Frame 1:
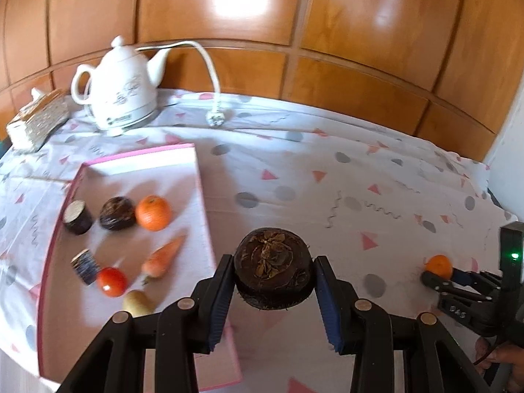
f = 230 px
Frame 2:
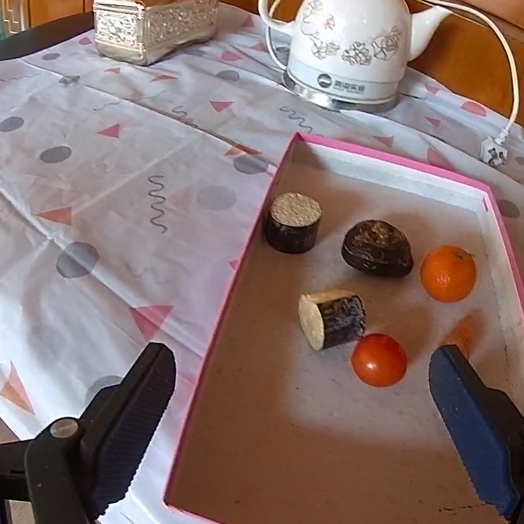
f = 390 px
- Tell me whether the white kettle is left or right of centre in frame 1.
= left
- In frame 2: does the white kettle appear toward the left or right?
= right
